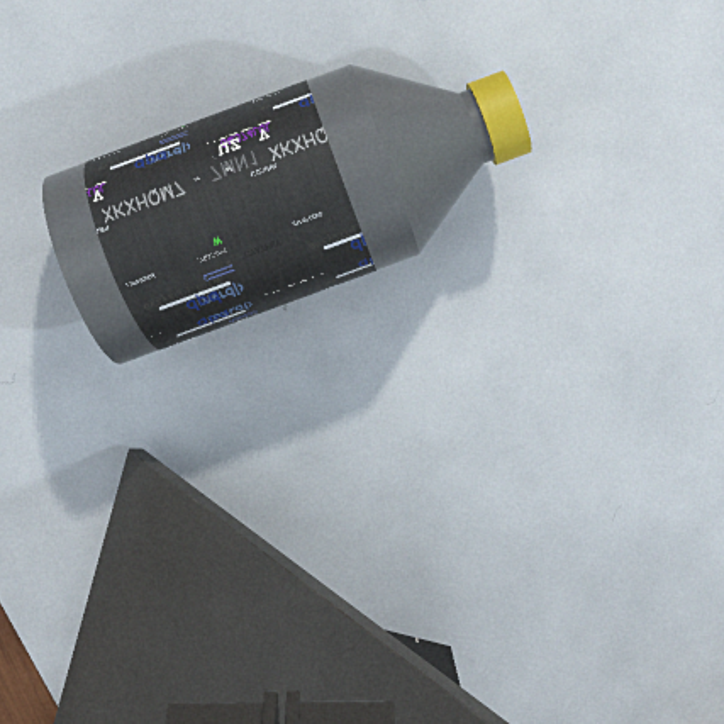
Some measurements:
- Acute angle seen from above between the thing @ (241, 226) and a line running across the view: 20 deg
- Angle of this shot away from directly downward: 15 deg
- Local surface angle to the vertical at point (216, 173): 58 deg
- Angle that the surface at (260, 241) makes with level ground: 11 deg
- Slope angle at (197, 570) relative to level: 50 deg
